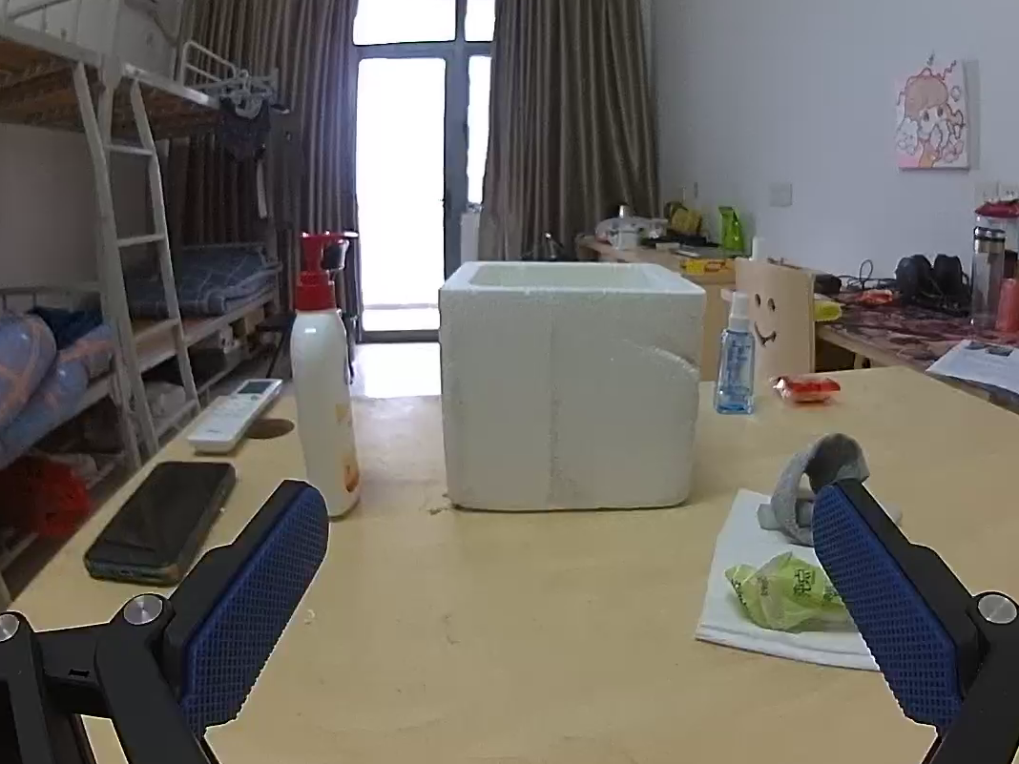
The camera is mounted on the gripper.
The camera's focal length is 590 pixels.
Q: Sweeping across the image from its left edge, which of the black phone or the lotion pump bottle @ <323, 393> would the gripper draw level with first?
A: The black phone
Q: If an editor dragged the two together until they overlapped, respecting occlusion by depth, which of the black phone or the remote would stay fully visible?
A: The black phone
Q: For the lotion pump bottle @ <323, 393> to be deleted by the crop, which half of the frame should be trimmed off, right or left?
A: Left
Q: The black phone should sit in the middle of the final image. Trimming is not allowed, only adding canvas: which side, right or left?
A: Left
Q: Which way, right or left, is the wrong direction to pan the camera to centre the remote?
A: Right
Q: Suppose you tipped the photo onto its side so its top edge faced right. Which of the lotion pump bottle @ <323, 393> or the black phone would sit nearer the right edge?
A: The lotion pump bottle
